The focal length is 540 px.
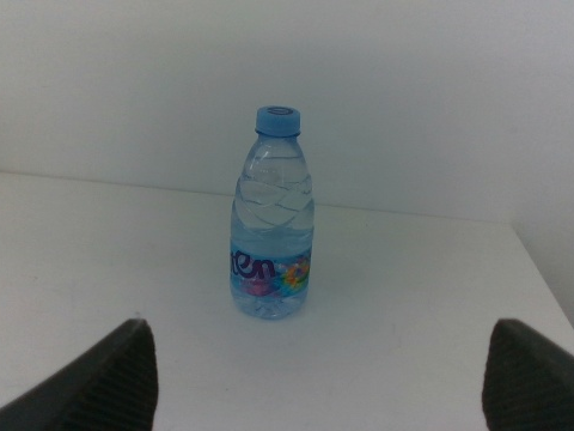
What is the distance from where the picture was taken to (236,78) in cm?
61.5

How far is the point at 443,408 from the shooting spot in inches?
14.85

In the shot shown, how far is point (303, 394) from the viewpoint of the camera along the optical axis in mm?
375

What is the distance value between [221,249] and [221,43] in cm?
23.1

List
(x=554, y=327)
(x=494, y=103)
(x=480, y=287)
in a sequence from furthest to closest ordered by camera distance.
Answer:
(x=494, y=103) > (x=480, y=287) > (x=554, y=327)

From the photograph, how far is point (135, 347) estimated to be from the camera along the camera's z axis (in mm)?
103

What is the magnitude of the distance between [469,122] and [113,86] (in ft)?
1.347

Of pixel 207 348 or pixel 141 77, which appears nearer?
pixel 207 348

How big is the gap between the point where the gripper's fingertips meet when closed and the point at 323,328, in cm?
33.2

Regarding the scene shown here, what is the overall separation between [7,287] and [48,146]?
0.273 metres

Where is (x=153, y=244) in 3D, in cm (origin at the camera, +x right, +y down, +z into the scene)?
(-13.3, 2.9, 54.0)

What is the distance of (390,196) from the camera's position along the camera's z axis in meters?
0.659

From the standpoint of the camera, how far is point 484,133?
613 millimetres

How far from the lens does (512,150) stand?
618mm

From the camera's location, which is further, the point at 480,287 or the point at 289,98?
the point at 289,98

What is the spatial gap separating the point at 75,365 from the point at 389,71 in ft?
1.815

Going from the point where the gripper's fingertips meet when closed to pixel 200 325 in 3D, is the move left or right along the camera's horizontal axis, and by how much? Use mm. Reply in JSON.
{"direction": "left", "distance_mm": 77}

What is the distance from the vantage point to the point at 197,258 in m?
0.525

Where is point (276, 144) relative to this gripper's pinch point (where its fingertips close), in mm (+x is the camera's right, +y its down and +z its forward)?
(-15, -83, 270)

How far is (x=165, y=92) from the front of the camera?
630 mm

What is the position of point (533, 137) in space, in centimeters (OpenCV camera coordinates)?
(27.8, -8.8, 60.9)

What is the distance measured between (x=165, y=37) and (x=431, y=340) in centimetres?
42.2

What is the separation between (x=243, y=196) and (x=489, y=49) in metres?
0.343

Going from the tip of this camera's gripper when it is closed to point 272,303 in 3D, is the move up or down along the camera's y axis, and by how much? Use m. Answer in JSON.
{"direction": "down", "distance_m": 0.038}

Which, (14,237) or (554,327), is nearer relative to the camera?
(554,327)

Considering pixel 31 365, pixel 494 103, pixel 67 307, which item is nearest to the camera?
pixel 31 365

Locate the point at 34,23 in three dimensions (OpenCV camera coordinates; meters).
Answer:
(-0.282, -0.214, 0.609)
